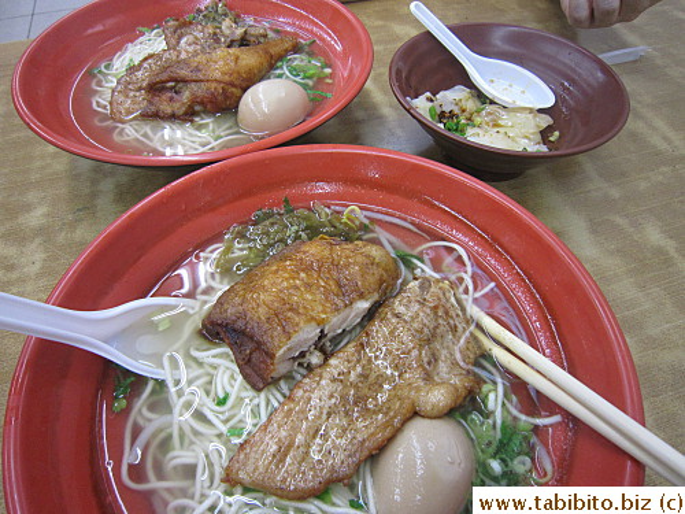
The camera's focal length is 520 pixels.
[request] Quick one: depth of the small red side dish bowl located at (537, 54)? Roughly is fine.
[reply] About 39 centimetres
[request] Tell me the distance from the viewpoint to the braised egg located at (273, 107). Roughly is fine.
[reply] About 36 centimetres
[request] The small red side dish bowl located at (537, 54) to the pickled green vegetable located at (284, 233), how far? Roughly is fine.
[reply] About 25 centimetres
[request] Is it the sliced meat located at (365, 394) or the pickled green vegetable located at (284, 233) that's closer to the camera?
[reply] The sliced meat
